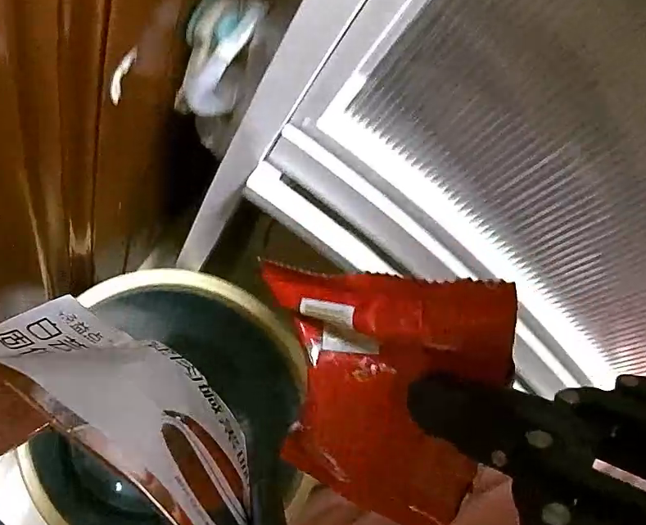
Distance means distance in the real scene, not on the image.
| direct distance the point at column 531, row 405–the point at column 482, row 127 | 13 cm |
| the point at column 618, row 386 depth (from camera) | 14 cm |
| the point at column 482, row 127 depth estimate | 21 cm |
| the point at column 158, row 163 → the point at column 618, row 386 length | 30 cm |
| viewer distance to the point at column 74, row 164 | 22 cm |
